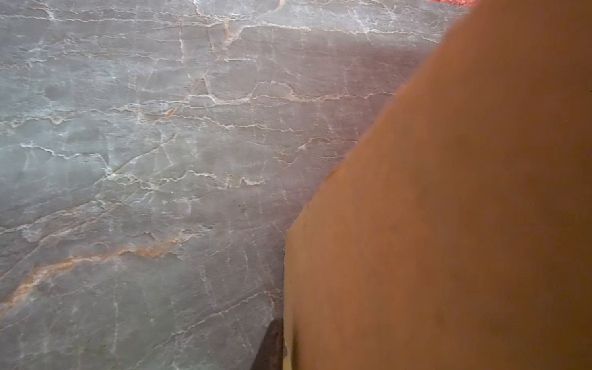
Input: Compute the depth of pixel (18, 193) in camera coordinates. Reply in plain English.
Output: 6.2 in.
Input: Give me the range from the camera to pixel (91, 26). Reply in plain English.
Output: The depth is 8.2 in.
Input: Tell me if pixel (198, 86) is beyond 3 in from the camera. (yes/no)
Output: yes
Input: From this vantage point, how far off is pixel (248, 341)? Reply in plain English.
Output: The depth is 5.7 in.
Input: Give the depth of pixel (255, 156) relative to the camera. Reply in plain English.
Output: Estimated at 7.3 in.
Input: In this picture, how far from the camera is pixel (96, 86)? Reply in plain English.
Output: Its depth is about 7.5 in.
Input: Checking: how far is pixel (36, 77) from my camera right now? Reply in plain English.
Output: It's roughly 7.4 in from the lens.
